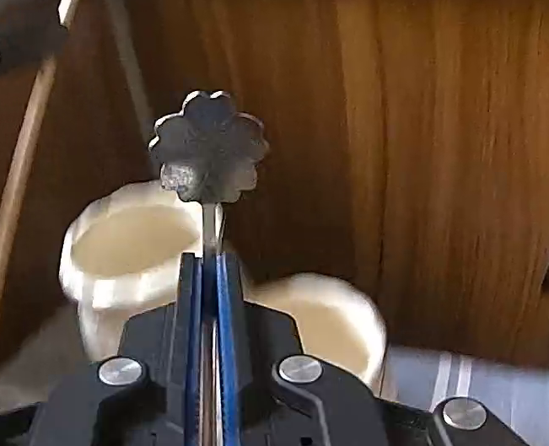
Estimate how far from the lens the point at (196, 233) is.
about 26 cm

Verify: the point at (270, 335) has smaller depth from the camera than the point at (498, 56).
yes

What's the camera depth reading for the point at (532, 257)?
about 36 cm

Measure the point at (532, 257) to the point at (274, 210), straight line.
about 25 cm

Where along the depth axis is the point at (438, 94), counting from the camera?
about 34 cm

